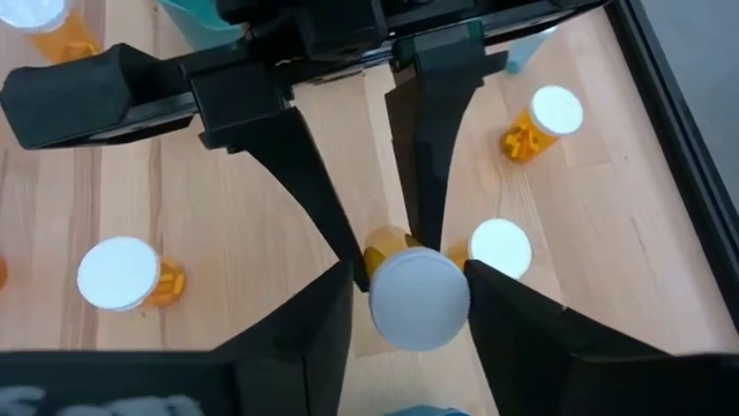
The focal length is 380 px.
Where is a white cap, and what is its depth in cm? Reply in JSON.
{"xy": [419, 289], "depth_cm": 9.6}
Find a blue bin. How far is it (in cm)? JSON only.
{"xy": [206, 30], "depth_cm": 30.0}
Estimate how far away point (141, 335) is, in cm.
27.7
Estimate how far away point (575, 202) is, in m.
0.36
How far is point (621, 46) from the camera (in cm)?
41.8
